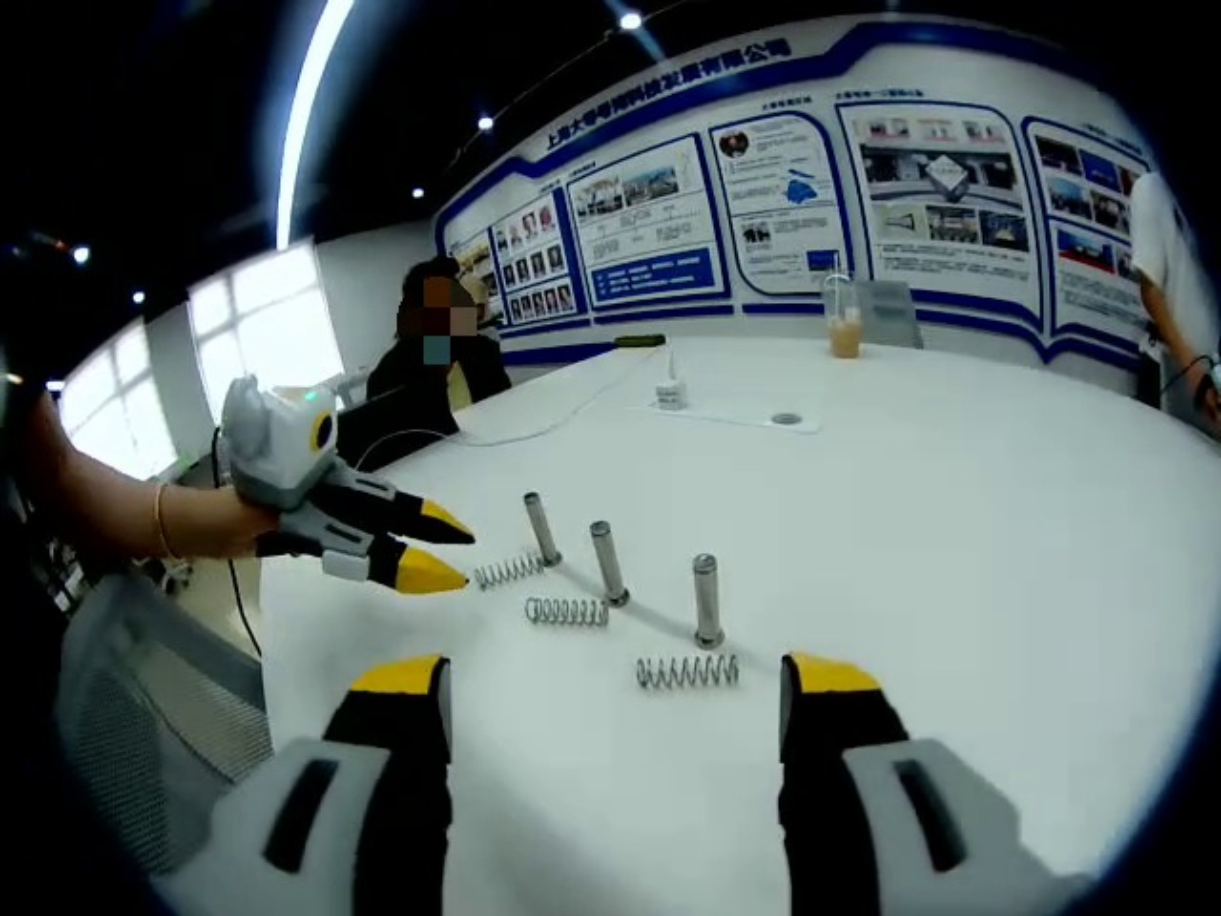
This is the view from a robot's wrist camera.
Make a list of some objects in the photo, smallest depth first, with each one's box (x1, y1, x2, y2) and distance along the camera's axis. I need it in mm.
1. metal pin: [693, 553, 725, 649], 181 mm
2. metal spring: [637, 655, 738, 689], 189 mm
3. metal spring: [525, 597, 609, 628], 243 mm
4. metal pin: [590, 521, 630, 607], 245 mm
5. metal pin: [525, 492, 563, 567], 276 mm
6. metal spring: [473, 553, 546, 590], 292 mm
7. small white bottle: [656, 345, 687, 410], 549 mm
8. gray chair: [855, 281, 923, 349], 1303 mm

